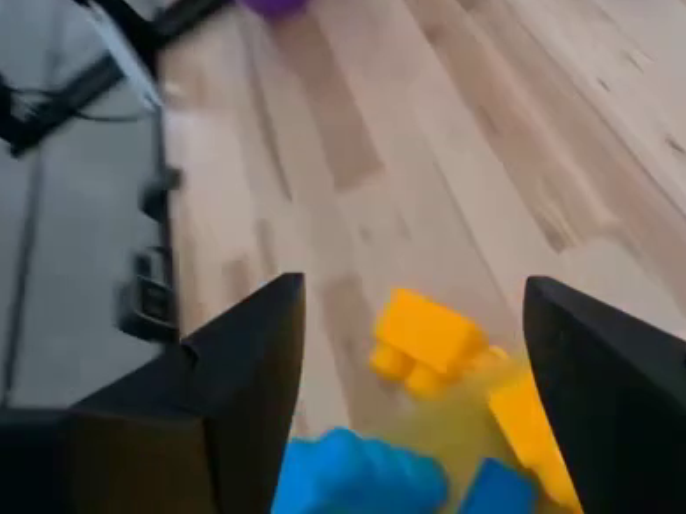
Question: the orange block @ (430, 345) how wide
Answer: Looks like 2.6 inches.

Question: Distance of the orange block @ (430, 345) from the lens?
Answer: I'd estimate 14.3 inches.

